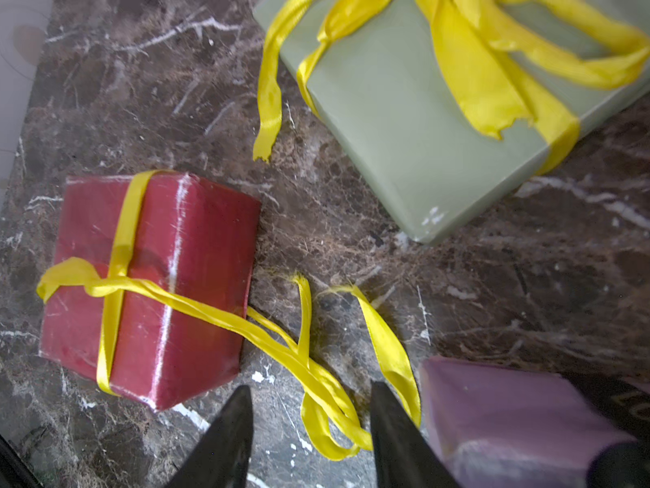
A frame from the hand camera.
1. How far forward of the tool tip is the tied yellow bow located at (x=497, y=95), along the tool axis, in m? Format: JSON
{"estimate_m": 0.058}
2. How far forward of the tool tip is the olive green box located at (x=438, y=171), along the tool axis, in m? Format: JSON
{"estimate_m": 0.059}
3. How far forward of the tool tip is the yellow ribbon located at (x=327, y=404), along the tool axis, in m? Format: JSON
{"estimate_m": 0.046}
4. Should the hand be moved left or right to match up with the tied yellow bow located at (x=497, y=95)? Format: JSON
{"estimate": "right"}
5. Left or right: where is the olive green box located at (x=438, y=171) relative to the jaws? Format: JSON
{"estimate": "right"}
